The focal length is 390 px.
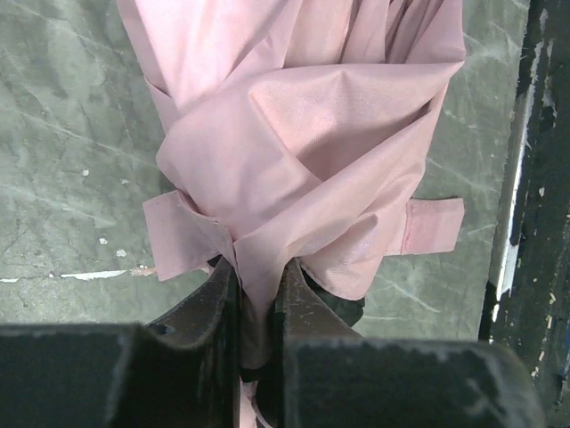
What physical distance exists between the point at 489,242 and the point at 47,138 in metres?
0.221

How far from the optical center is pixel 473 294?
8.72 inches

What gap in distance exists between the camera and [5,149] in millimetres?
142

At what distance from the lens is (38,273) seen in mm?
155

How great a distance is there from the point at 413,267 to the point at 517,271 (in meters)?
0.071

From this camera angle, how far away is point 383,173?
110 mm

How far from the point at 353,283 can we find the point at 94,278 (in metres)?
0.108

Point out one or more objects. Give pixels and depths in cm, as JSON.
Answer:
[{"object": "umbrella", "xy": [305, 134], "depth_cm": 10.4}]

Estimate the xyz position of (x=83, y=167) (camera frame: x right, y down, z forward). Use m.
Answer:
(-0.080, -0.019, 0.150)

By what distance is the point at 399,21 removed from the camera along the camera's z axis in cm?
11.2

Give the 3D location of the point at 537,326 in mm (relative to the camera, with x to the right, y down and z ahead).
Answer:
(158, 71, 240)

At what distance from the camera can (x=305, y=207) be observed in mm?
94

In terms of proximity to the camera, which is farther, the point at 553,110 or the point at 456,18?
the point at 553,110

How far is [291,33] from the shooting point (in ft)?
0.327

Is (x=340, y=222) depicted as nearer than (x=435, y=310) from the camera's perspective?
Yes

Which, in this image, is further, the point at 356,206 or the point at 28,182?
the point at 28,182

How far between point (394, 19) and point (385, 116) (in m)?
0.031

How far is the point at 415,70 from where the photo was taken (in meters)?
0.100
